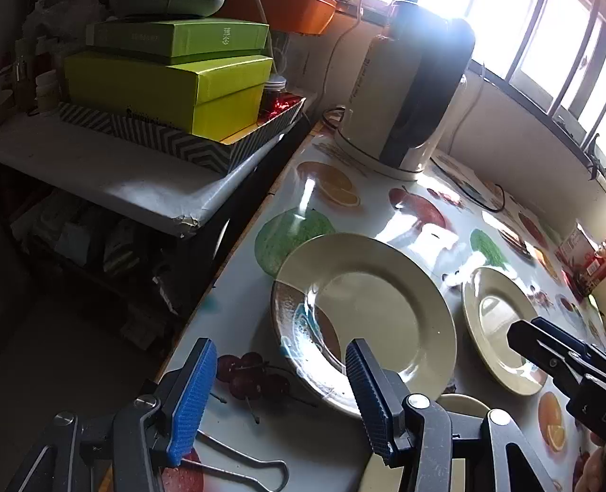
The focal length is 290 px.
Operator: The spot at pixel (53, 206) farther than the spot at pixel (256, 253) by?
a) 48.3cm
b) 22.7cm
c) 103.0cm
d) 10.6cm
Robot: b) 22.7cm
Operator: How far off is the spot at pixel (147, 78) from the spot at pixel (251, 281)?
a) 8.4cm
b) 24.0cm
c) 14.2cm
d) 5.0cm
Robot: b) 24.0cm
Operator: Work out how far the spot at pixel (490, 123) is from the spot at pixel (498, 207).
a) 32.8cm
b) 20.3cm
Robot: b) 20.3cm
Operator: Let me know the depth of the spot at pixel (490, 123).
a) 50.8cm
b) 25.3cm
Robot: a) 50.8cm
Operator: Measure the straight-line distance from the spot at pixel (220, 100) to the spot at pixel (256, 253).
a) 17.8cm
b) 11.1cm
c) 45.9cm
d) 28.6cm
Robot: a) 17.8cm
